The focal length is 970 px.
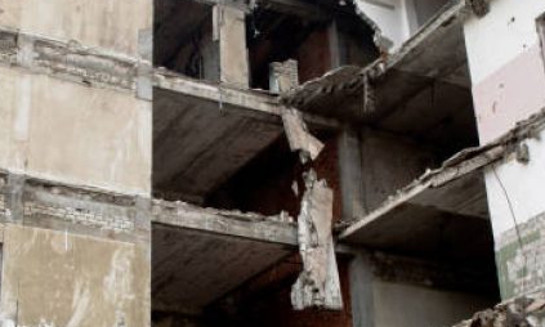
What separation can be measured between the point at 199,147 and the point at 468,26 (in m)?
6.99

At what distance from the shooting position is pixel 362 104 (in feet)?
66.4

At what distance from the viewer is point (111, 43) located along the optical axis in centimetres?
1900

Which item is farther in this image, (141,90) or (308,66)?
(308,66)

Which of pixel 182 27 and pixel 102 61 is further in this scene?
pixel 182 27

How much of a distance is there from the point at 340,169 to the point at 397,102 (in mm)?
1787

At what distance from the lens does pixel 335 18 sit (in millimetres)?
21940

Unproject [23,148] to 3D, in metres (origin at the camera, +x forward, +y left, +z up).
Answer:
(17.04, 4.42, 0.27)

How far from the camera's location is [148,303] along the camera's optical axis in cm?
1687

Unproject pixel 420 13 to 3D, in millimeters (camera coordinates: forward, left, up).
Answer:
(19809, -2946, 2989)

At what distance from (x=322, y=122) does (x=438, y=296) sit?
4.33 metres

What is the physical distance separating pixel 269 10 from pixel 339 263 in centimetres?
607

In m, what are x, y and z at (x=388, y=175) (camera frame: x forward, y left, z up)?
(20.74, -2.44, -0.26)

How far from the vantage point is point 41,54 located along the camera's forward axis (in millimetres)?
18041

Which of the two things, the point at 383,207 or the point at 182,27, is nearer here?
the point at 383,207

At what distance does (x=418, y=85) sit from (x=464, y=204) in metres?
3.08

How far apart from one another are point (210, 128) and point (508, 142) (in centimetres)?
753

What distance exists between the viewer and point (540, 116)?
14507mm

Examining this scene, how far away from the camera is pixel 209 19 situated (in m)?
21.5

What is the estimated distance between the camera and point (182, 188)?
22.7 metres

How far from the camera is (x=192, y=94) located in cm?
1961
